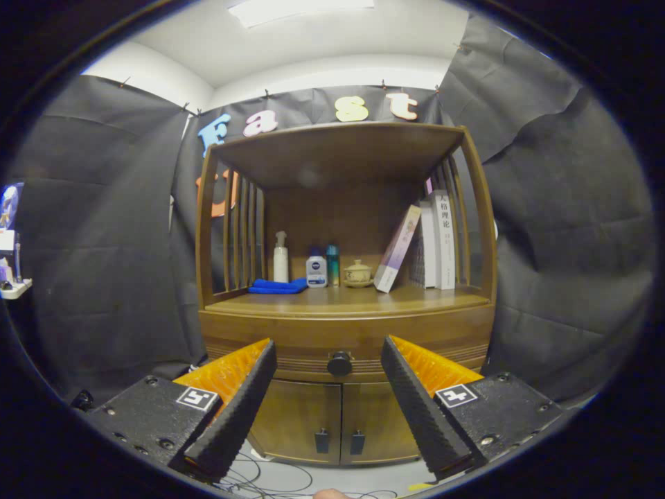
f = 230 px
> Looking at this photo, what's the depth of the spot at [138, 267]? [centimeters] Reply in plain English.
It's roughly 78.9 cm from the lens.
> From the camera, how far is the counter at [358, 299]? [centimeters] Reply in plain English.
I'd estimate 45.0 cm.
> Range to the spot at [382, 391]? [centimeters] Reply in plain English.
About 30.3 cm from the camera.
> how much behind the homely wooden cabinet at [346, 326] is the spot at [447, 220]
[centimeters] Reply in plain English.
by 15.2 cm
> Distance from camera to the spot at [259, 181]: does it exceed 110 cm? Return a boolean.
False
